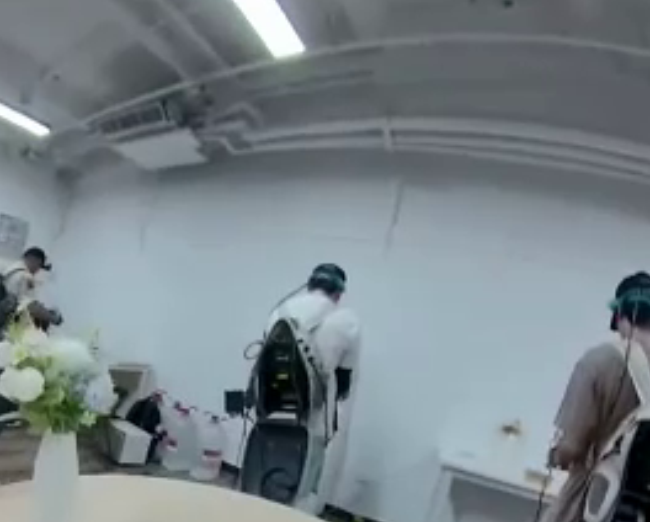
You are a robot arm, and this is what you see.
Operator: What's the camera depth reading for point (232,92)?
[A] 5.86 m
[B] 3.11 m
[C] 11.03 m
Robot: [B]
Operator: Is point (235,481) farther from the camera than point (92,387), or is it the other way around?
[A] point (235,481)
[B] point (92,387)
Robot: [A]
Operator: Say how much deeper point (333,99) sits than point (505,456).
[A] 0.99 m
[B] 0.47 m
Robot: [A]
Operator: what is distance of point (180,451) to the camera
[A] 1.01 m
[B] 2.52 m
[C] 1.60 m
Robot: [B]
Operator: How far is point (183,311) from where the picture was taken?
[A] 5.52 m
[B] 3.31 m
[C] 1.98 m
Robot: [B]
Operator: How long would a straight line from point (180,451) to point (505,456) be?
[A] 2.42 m
[B] 4.82 m
Robot: [A]
